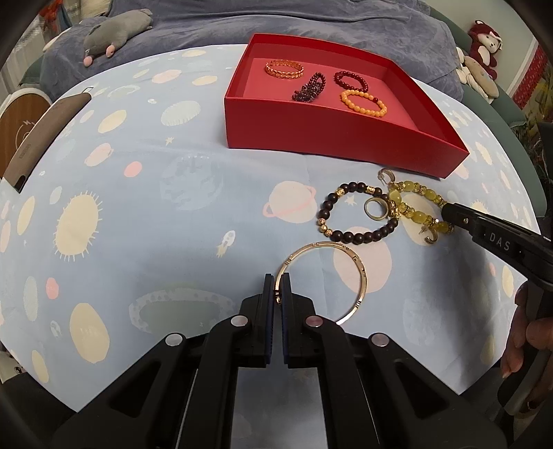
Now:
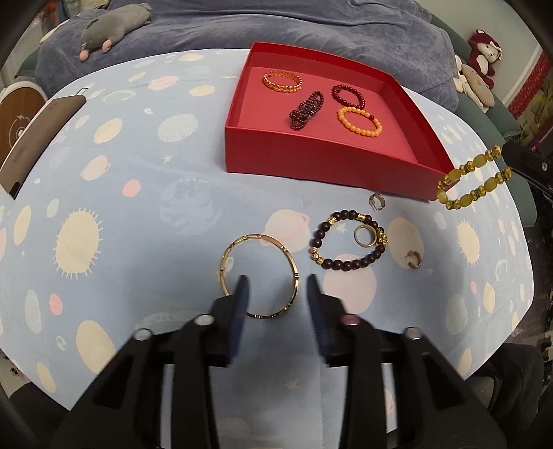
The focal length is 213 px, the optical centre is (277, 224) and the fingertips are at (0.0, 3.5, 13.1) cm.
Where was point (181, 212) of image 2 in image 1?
[182, 189]
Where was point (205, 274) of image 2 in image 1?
[205, 249]
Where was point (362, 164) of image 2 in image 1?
[368, 134]
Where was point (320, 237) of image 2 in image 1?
[327, 208]
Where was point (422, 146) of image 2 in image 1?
[429, 125]
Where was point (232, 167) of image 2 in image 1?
[234, 143]
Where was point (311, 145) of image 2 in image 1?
[314, 115]
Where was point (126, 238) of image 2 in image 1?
[125, 217]
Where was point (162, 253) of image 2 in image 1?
[161, 229]
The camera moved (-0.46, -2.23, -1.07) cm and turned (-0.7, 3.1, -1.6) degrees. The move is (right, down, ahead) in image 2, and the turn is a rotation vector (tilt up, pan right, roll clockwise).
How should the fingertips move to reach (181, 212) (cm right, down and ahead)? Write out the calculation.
Same point in image 1: (182, 189)
Lens distortion: too large to triangulate
Depth by eye ≈ 15.8 cm
Right of the camera ≈ -7.6 cm
Down from the camera ≈ -0.9 cm
Offset = (right, down, depth) - fingertips = (-7.6, -0.9, 15.8) - (0.0, 3.5, 13.1) = (-7.6, -4.4, 2.7) cm
Would the fingertips close on that exact spot? no
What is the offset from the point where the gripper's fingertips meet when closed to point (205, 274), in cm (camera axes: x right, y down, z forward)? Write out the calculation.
Same point in image 1: (205, 249)
Lens distortion: too large to triangulate
Depth by eye ≈ 14.3 cm
Right of the camera ≈ -5.1 cm
Down from the camera ≈ 3.6 cm
Offset = (right, down, depth) - fingertips = (-5.1, 3.6, 14.3) - (0.0, 3.5, 13.1) = (-5.1, 0.1, 1.2) cm
Would the fingertips close on that exact spot? no
